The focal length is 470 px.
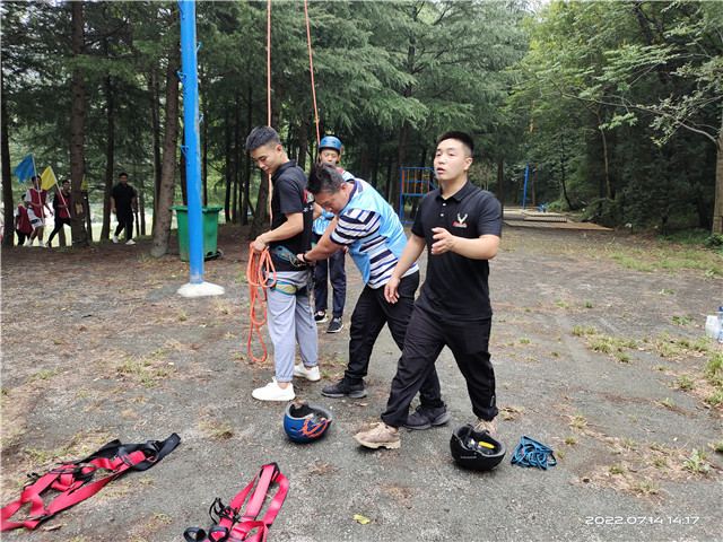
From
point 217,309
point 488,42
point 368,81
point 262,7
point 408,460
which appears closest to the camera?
point 408,460

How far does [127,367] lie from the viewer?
13.8 ft

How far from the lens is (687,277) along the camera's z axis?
30.1 feet

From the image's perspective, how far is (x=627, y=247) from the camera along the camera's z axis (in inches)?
520

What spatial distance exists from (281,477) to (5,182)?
45.4 ft

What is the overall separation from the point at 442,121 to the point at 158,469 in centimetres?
1502

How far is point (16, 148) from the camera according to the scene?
22.5 metres

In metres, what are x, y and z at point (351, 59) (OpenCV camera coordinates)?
(-0.21, -4.65, 10.33)

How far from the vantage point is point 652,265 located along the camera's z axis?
10.3m

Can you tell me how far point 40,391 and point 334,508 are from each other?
278cm

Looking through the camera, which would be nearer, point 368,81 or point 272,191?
point 272,191

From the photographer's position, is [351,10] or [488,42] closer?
[351,10]

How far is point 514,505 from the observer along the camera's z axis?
8.34ft

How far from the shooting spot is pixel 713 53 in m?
13.1

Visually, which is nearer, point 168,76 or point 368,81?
point 168,76

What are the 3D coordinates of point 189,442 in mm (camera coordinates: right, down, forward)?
(-1137, 1129, 3107)

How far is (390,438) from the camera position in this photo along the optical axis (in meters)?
3.00

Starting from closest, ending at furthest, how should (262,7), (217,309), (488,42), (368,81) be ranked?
(217,309), (262,7), (368,81), (488,42)

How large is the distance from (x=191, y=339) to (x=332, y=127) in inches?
618

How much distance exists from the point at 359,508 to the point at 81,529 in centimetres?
137

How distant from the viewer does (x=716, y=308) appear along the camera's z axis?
691 cm

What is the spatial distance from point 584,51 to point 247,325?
13813 mm

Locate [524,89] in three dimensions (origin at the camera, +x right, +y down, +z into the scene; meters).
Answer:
(5.93, -6.59, 17.11)
